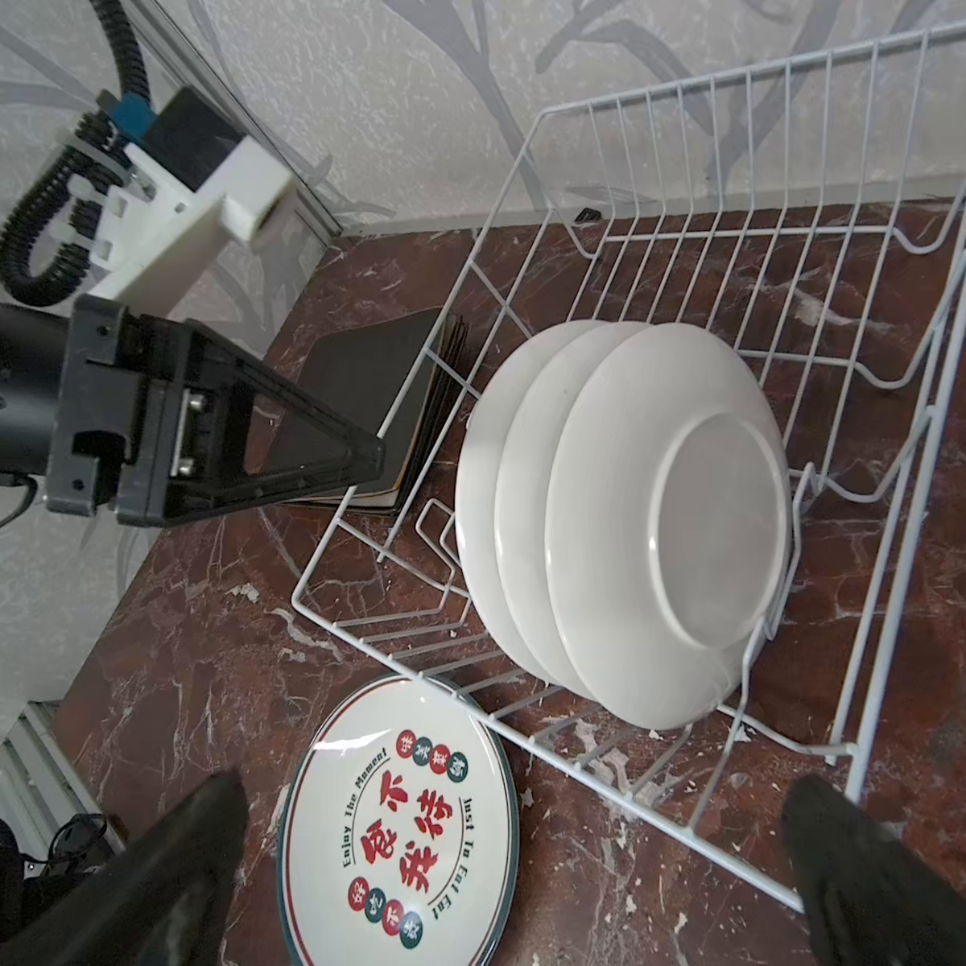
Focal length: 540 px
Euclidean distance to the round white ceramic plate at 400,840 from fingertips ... 0.348 m
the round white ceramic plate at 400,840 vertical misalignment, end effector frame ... down by 0.292 m
